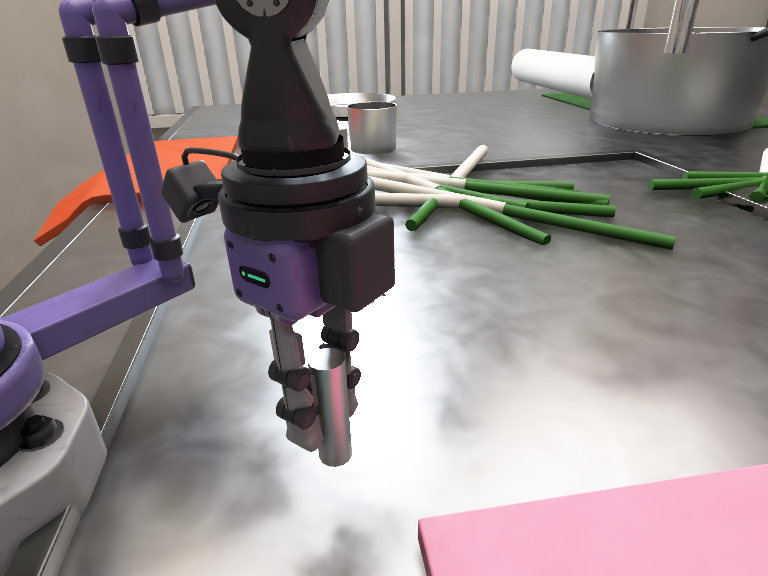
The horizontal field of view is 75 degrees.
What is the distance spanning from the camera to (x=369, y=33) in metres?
2.213

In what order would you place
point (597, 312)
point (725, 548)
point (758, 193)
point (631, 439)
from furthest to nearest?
point (758, 193)
point (597, 312)
point (631, 439)
point (725, 548)

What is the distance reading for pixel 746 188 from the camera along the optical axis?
0.788 metres

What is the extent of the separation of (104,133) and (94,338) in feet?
0.699

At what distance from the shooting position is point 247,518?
308 millimetres

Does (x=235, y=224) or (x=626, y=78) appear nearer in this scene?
(x=235, y=224)

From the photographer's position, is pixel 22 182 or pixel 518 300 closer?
pixel 518 300

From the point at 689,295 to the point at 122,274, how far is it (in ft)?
1.806

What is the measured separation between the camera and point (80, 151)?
7.359ft

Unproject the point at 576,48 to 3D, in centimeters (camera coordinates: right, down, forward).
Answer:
(91.5, -113.8, 239.7)

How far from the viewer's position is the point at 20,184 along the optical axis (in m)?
2.262

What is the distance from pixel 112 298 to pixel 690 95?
1276 millimetres

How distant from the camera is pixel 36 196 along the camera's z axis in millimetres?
2297

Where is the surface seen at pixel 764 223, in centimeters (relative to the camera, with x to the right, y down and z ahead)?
(53.3, -9.0, 70.7)

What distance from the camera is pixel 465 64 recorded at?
2.314m

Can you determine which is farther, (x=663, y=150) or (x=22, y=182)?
(x=22, y=182)

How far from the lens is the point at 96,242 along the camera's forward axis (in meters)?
0.705

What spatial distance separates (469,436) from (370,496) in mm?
86

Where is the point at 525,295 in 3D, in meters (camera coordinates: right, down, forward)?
(0.152, 0.008, 0.543)

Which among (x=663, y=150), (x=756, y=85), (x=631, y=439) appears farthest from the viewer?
(x=756, y=85)

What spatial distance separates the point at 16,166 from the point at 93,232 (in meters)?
1.961

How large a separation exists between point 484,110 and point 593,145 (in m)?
0.533

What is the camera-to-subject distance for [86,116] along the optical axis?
7.163ft
